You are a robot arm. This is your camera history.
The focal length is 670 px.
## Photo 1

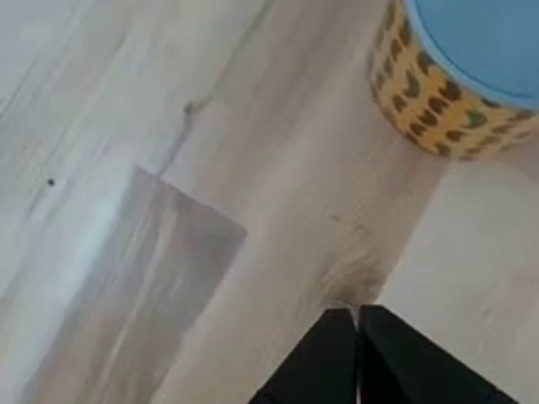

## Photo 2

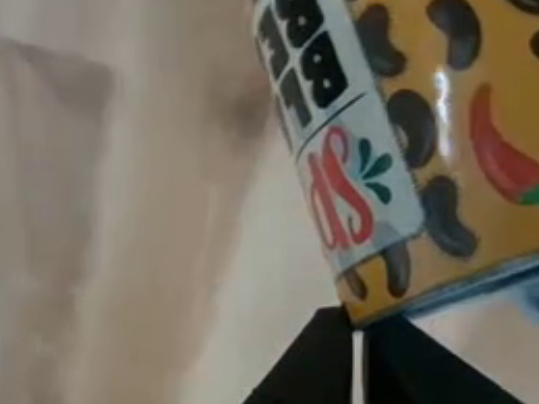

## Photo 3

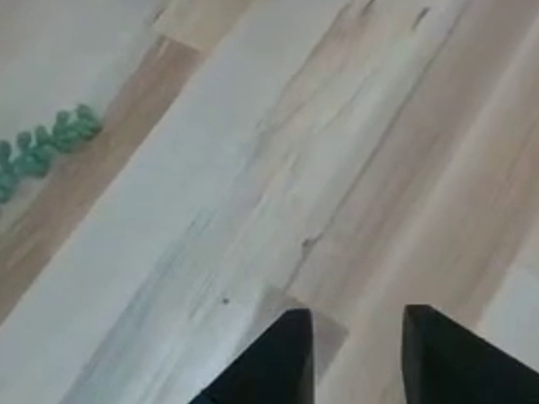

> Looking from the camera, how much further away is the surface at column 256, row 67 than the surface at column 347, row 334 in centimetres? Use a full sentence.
Seen from the camera, the surface at column 256, row 67 lies further off than the surface at column 347, row 334 by about 6.1 cm.
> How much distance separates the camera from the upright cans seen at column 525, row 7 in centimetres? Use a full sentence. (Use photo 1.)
The upright cans seen at column 525, row 7 are at a depth of 15.8 cm.
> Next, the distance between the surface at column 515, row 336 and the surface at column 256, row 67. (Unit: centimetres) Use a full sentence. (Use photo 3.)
The surface at column 515, row 336 and the surface at column 256, row 67 are 17.6 cm apart.
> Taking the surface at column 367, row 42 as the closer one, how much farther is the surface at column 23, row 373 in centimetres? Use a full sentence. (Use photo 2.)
The offset in depth of the surface at column 23, row 373 relative to the surface at column 367, row 42 is 16.8 cm.
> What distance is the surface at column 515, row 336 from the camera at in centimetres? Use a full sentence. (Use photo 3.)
Along the camera's viewing axis, the surface at column 515, row 336 is 26.6 cm out.
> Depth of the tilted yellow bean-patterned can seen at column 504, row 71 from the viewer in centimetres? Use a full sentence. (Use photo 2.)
The camera is separated from the tilted yellow bean-patterned can seen at column 504, row 71 by 8.4 cm.
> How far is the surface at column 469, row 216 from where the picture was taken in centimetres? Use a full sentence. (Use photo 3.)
Relative to the camera, the surface at column 469, row 216 sits at a depth of 29.0 cm.
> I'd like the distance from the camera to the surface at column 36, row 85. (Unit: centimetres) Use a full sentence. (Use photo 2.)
From the lens, the surface at column 36, row 85 is about 18.4 cm away.
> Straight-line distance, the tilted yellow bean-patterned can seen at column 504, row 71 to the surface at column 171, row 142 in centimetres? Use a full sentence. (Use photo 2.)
The straight-line distance between the tilted yellow bean-patterned can seen at column 504, row 71 and the surface at column 171, row 142 is 12.4 cm.
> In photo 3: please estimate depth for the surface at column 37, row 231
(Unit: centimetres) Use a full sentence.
The surface at column 37, row 231 is at a depth of 31.4 cm.
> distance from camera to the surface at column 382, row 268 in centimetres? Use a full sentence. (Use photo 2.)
The depth of the surface at column 382, row 268 is 9.1 cm.
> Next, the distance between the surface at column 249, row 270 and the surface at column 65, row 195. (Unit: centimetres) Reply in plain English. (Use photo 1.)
Straight-line distance, the surface at column 249, row 270 to the surface at column 65, row 195: 6.1 cm.
